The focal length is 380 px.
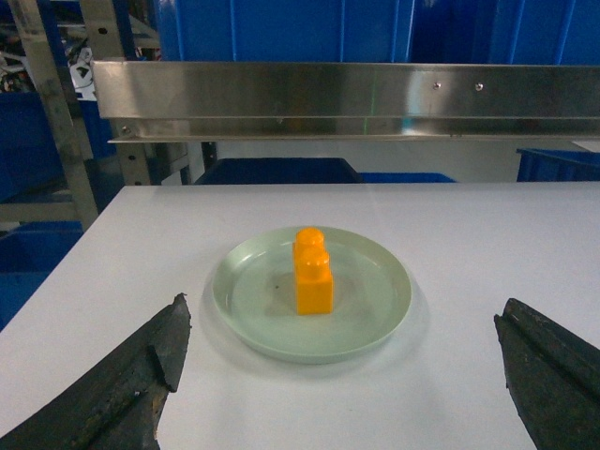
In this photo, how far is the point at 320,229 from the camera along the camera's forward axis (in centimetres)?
42.2

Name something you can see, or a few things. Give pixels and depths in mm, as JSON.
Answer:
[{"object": "pale green plate", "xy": [254, 300], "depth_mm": 336}]

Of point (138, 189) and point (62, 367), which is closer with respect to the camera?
point (62, 367)

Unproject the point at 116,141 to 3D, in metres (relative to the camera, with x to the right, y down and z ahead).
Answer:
(-0.270, -0.134, 0.530)

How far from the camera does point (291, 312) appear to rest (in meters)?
0.33

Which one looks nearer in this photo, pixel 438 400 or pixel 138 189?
pixel 438 400

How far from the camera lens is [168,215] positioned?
1.623ft

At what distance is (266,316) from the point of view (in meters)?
0.32

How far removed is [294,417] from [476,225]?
1.143ft

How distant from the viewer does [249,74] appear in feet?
1.54

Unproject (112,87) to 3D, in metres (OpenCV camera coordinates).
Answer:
(-0.248, -0.187, 0.473)

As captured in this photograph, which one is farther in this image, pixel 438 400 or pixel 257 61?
pixel 257 61

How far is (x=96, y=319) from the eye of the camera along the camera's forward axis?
1.089 feet

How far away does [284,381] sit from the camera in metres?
0.28

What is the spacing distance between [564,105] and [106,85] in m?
0.61

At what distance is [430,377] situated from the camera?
286mm

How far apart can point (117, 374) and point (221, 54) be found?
0.47m

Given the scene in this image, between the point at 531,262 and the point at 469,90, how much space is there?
24.1 cm
